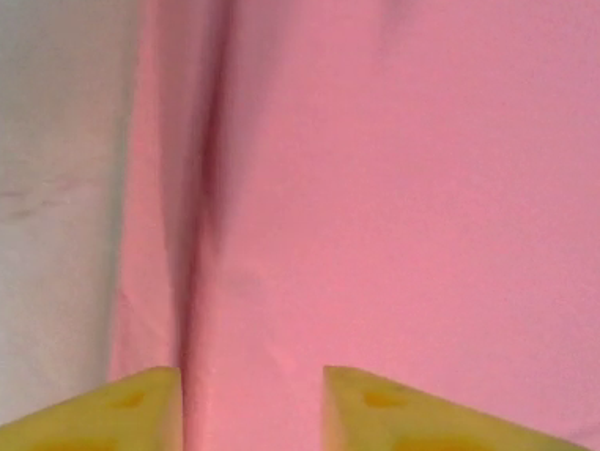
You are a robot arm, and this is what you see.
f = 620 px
(1) Tell me whether the jaws would still fall short of the paper box at pixel <430, 136> once pushed 1.8 inches along their axis. Answer yes or no.
Solution: Yes
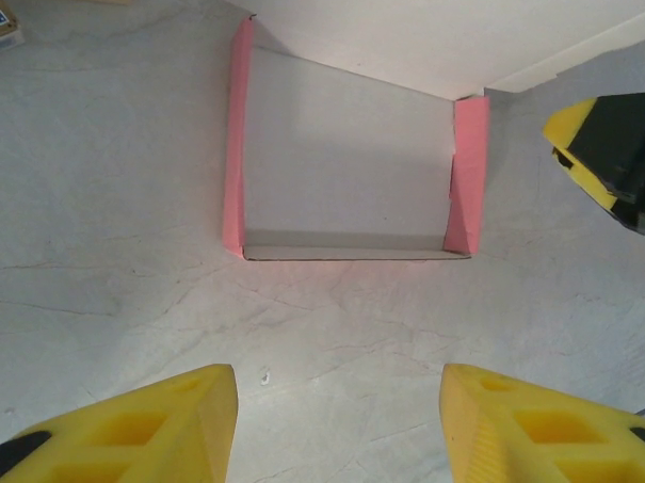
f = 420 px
(2) Tell me whether the jaws would still fall short of the box at pixel <341, 163> once pushed 20 inches along their axis. Answer yes or no.
Solution: No
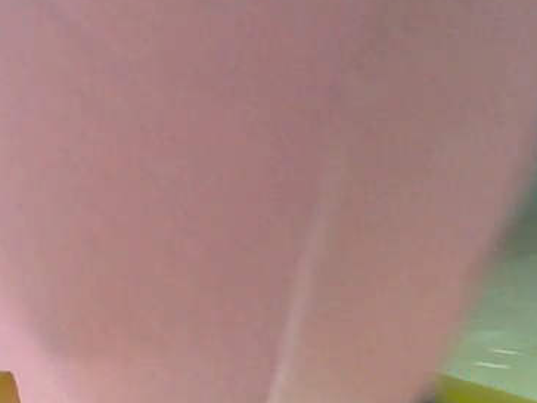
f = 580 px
(3) Tell me whether the jaws would still fall short of the box at pixel <199, 120> once pushed 2 inches along their axis. Answer yes or no.
Solution: No
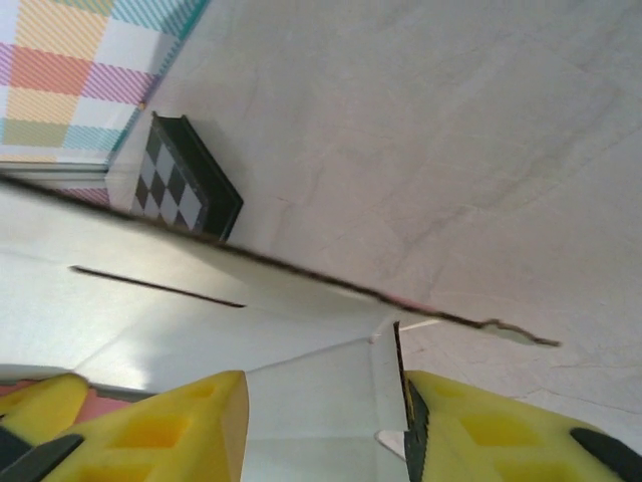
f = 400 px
(4) Tell me whether the jaws would still fall short of the checkered board at pixel <185, 181> once pushed 26 inches along their axis. Answer yes or no.
Solution: No
